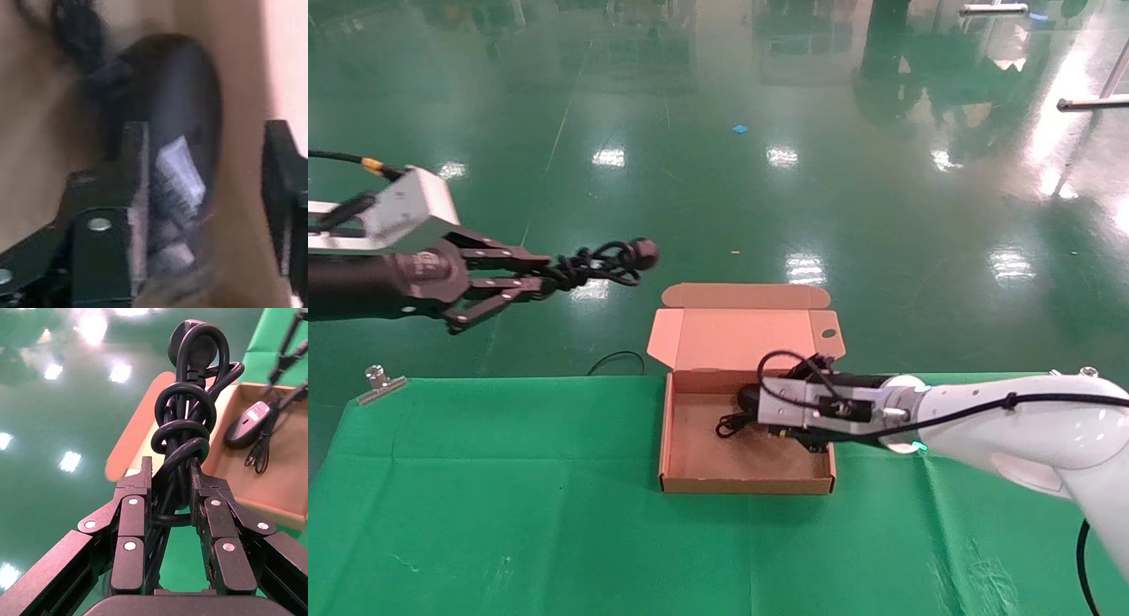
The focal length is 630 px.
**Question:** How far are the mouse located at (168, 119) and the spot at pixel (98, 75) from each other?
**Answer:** 0.037 metres

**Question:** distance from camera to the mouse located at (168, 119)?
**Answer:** 0.247 metres

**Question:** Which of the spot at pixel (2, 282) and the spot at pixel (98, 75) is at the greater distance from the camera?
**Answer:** The spot at pixel (98, 75)

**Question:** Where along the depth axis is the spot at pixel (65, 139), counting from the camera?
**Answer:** 0.275 metres

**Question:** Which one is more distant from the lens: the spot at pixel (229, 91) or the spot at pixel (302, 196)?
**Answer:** The spot at pixel (229, 91)

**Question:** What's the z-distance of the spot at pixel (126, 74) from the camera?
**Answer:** 0.256 metres

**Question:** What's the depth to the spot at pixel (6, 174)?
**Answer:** 0.259 metres

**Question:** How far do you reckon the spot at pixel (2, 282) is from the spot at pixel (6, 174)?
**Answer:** 0.165 metres

